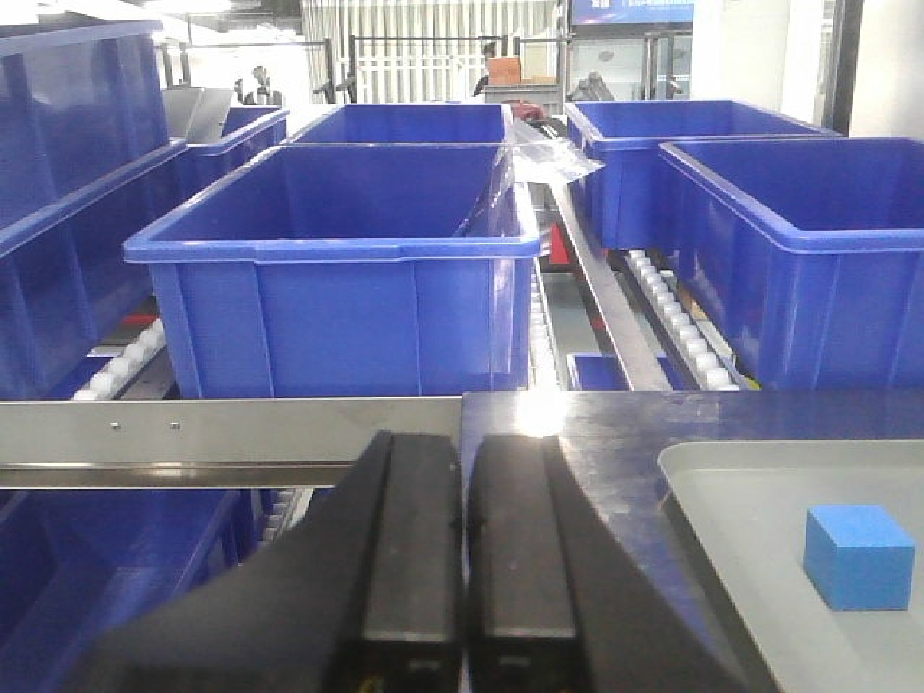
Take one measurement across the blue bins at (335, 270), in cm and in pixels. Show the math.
Physical size ≈ 31.9 cm
Edges: (152, 273), (530, 268)
Size in pixels = √((530 - 152)² + (273 - 268)²) = 378 px
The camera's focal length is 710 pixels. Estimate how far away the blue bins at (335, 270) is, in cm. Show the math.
Distance from the camera = focal length · physical size / size in pixels = 710 · 31.9 / 378 = 59.9 cm
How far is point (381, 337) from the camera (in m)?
0.624
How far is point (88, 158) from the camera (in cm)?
79.2
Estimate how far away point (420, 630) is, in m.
0.073
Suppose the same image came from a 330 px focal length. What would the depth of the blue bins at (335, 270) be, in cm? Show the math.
Distance from the camera = focal length · physical size / size in pixels = 330 · 31.9 / 378 = 27.8 cm
